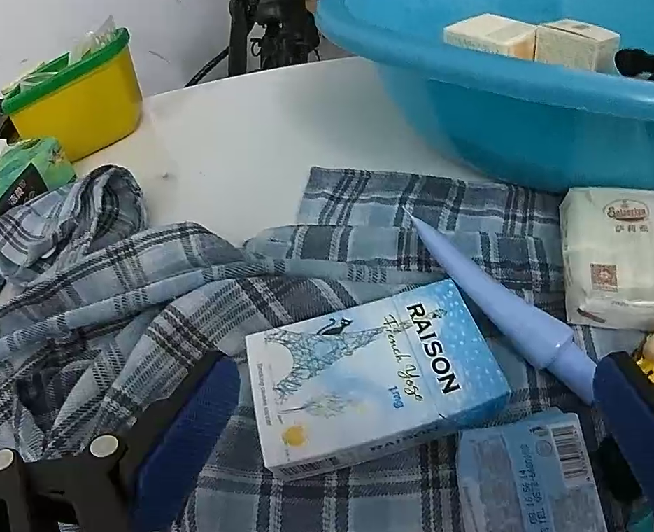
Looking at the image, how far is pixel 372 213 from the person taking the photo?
0.233 meters

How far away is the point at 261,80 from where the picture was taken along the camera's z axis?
398mm

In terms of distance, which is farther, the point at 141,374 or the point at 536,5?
the point at 536,5

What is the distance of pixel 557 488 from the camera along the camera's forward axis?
10.3 cm

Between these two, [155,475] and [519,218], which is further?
[519,218]

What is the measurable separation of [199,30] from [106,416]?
146.9 centimetres

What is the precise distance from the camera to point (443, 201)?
229 mm

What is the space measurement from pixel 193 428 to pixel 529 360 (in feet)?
0.401

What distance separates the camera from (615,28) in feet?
0.967

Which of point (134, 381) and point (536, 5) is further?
point (536, 5)

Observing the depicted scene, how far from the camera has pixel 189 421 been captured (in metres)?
0.090

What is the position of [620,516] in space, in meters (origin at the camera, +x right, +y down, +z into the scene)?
(0.093, 0.090, 0.102)

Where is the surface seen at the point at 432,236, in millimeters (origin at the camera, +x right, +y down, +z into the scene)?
(44, -12, 175)

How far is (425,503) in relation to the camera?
132 mm

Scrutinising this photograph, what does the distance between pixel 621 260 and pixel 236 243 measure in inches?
7.90

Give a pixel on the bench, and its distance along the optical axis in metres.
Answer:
[250,135], 0.324 metres

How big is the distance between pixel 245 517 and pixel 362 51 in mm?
199

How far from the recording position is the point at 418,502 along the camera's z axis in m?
0.133
